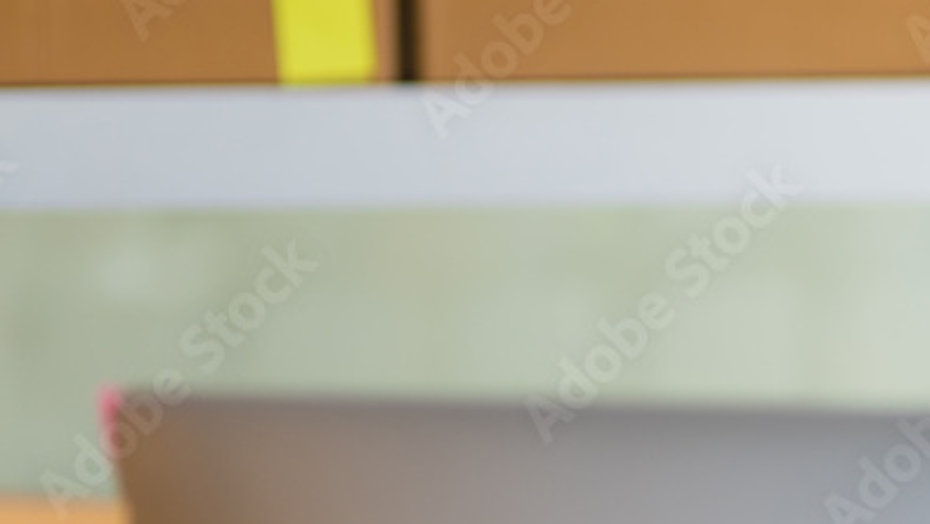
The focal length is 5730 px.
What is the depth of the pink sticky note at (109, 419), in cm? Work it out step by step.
Edge pixels: (113, 387), (110, 458)
True span ≈ 2.9 cm
Apparent span = √((113 - 110)² + (458 - 387)²) = 71 px
Depth = focal length · true span / apparent span = 5730 · 2.9 / 71 = 234.0 cm
